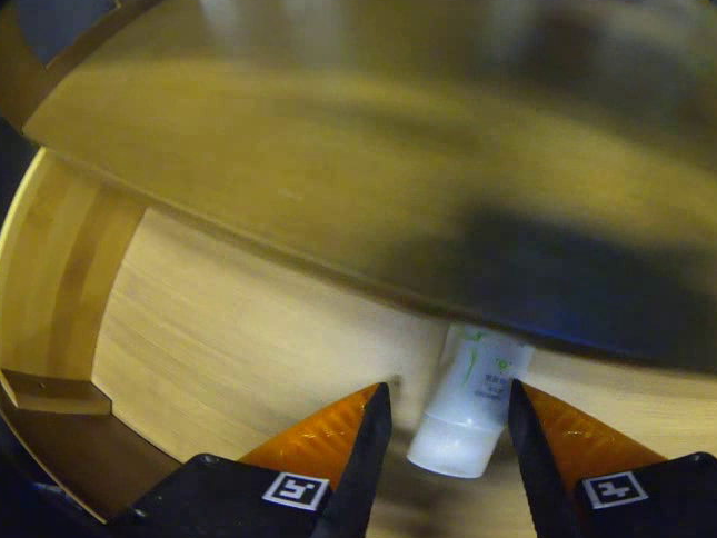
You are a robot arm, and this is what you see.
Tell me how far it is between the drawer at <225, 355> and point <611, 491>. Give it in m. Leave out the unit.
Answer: 0.198
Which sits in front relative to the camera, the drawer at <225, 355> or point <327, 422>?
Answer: point <327, 422>
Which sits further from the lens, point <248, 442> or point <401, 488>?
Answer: point <248, 442>
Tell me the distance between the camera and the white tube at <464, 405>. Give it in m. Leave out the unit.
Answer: 0.140
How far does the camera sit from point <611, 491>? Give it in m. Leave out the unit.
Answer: 0.054
